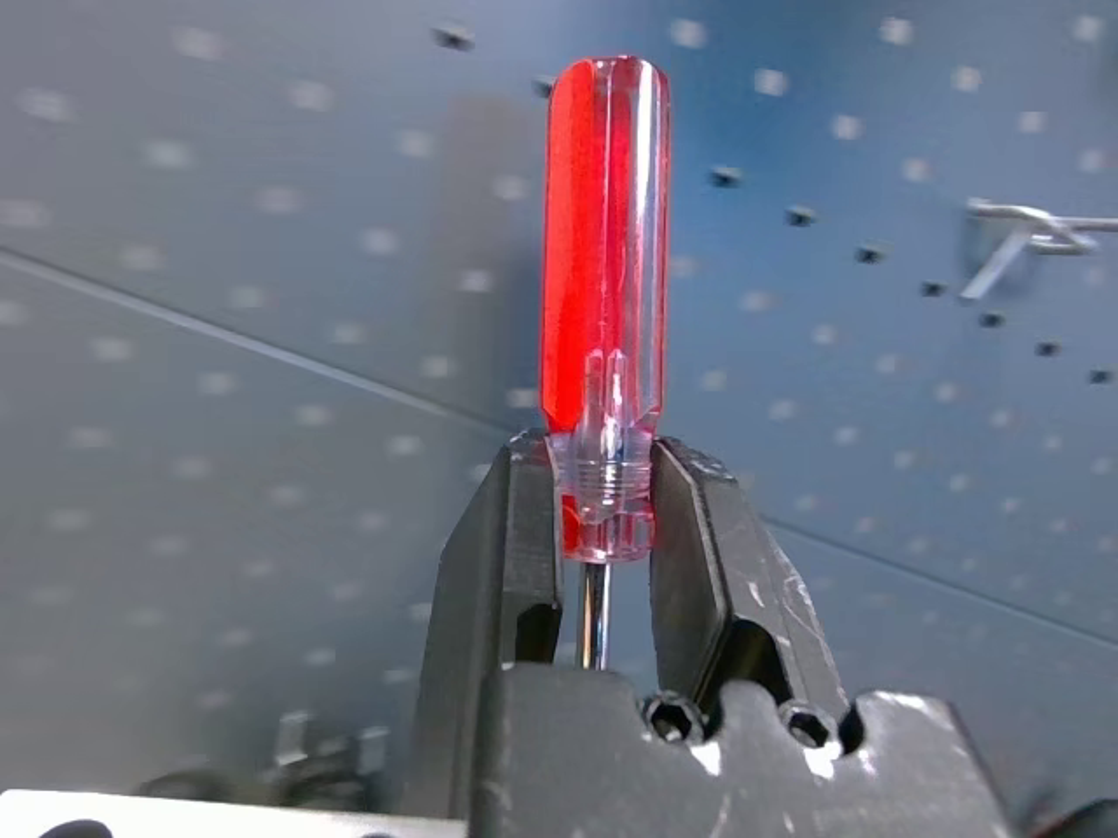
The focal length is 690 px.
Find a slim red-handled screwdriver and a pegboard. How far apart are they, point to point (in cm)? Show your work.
Slim red-handled screwdriver: at (603, 262), depth ≈ 12.0 cm
Pegboard: at (262, 262), depth ≈ 17.3 cm
Offset across the image ≈ 8.3 cm
Depth offset = 17.3 − 12.0 = 5.3 cm
Straight-line distance = √(offset across the image² + depth offset²) = √(8.3² + 5.3²) = 9.8 cm
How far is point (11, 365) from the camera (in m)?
0.168
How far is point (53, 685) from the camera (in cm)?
19.8
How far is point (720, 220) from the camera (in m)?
0.193
